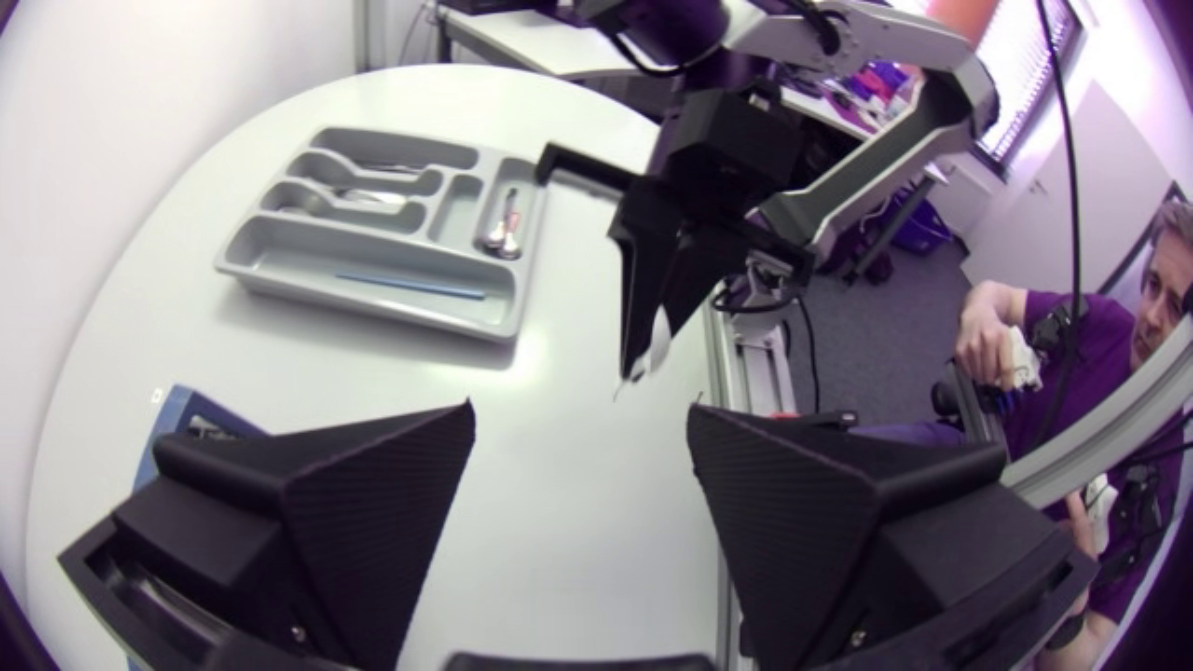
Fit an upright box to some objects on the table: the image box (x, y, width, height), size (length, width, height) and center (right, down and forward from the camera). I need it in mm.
1. gray cutlery tray: [214, 127, 330, 214], [371, 294, 57], [-248, -138, 437] mm

